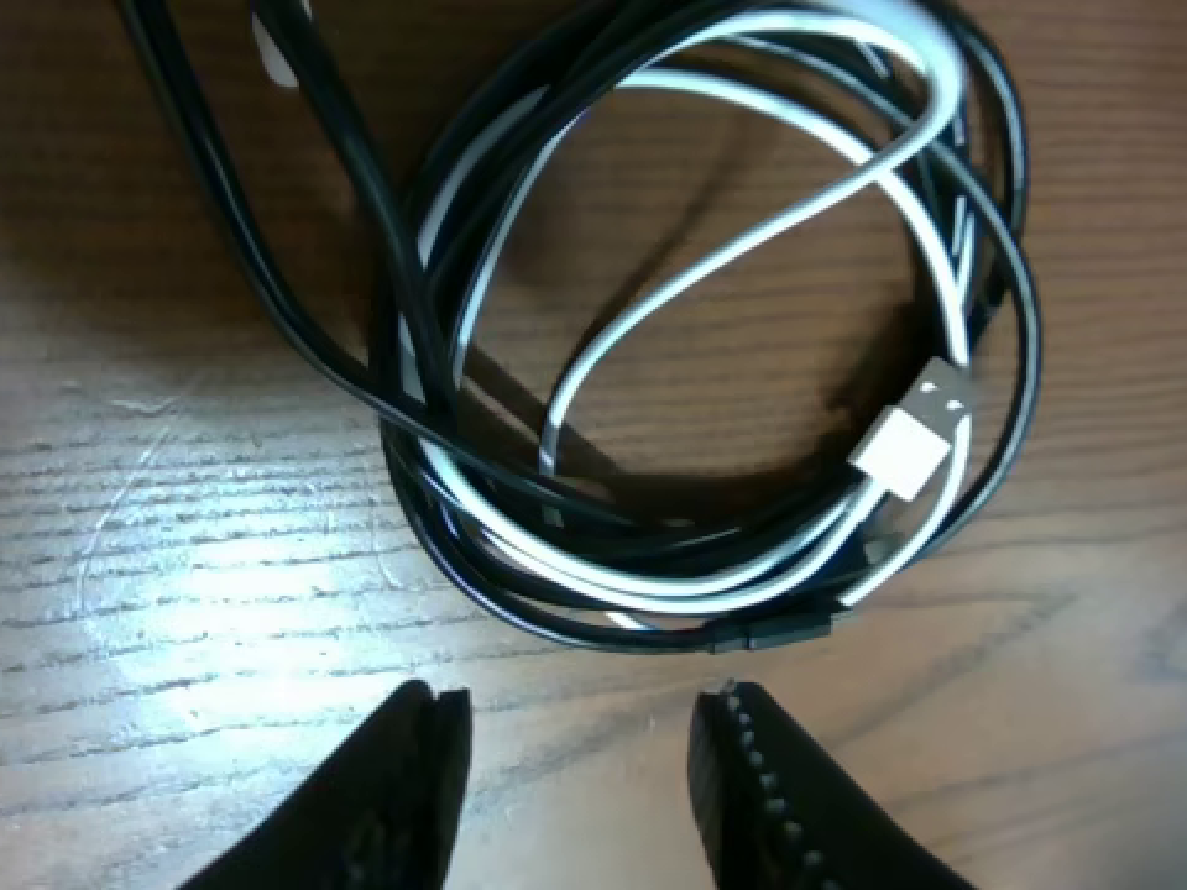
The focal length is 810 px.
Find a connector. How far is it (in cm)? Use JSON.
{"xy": [903, 448], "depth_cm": 15.4}
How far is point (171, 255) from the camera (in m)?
0.115
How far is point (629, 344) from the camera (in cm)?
14.6
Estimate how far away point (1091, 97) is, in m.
0.164
